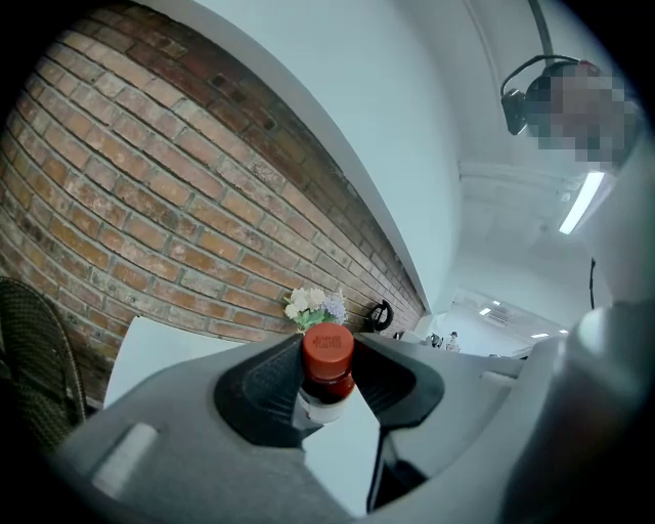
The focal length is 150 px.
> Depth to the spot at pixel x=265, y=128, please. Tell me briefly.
Somewhere near 13 inches.
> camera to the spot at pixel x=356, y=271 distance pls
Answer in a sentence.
I'd estimate 29 inches.
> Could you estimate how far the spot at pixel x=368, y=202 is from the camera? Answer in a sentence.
It's 22 inches away.
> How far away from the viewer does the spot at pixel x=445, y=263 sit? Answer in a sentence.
I'd say 66 inches.
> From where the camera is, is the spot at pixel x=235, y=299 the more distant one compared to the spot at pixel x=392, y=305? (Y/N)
N
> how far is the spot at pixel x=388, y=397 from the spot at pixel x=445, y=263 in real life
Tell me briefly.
Around 87 inches.
